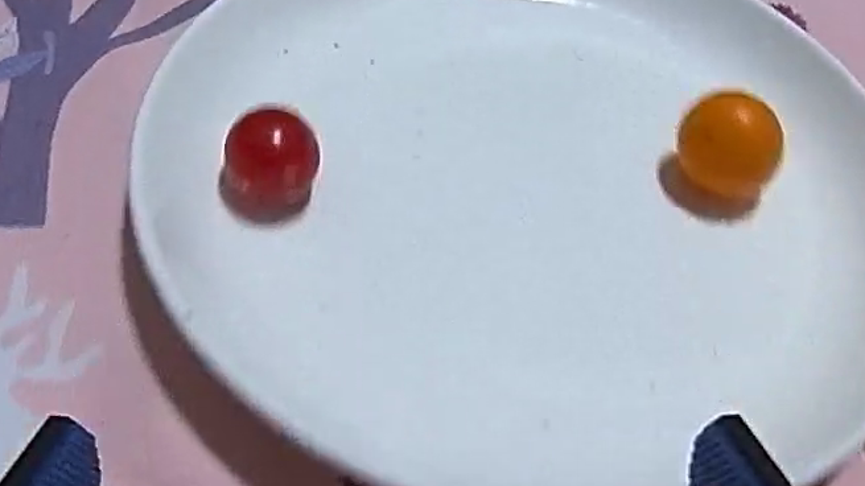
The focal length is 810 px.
Suppose the red cherry tomato at [267, 151] and a cup placed at the exact middle of the image trade positions. Which way does the cup travel, left or right?
Left.

When the small orange fruit at [732, 138] is dragged toward the photo's centre, which side of it trails, right or left?
Right.

Say the red cherry tomato at [267, 151] is blown leftward. Does it drift toward the middle or the edge of the image?
The edge.

